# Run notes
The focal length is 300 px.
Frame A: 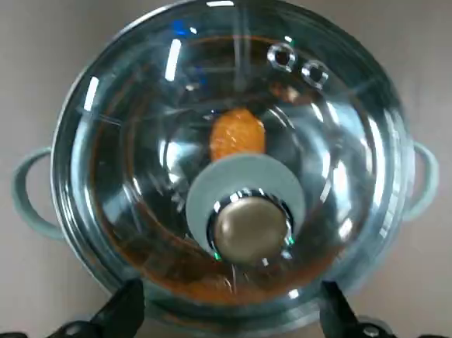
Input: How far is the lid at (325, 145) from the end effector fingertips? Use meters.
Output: 0.15
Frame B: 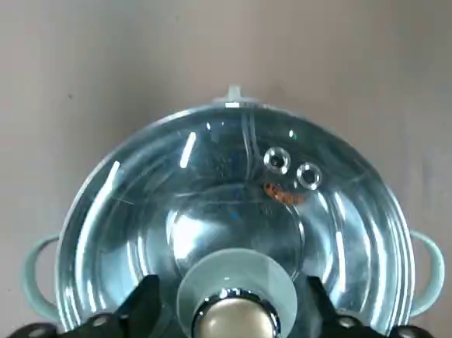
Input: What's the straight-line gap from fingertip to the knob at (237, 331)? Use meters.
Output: 0.02
